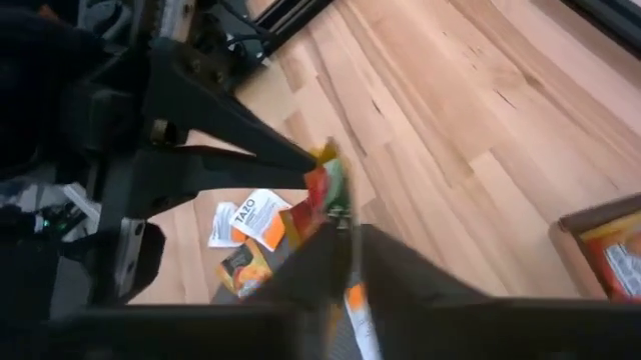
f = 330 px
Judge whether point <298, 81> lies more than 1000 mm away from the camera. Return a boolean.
false
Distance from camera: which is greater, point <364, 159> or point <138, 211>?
point <364, 159>
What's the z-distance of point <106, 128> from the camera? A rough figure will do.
approx. 120 mm
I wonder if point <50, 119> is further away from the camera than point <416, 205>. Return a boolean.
false
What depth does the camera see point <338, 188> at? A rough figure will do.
approx. 123 mm
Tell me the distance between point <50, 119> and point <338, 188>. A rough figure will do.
approx. 110 mm
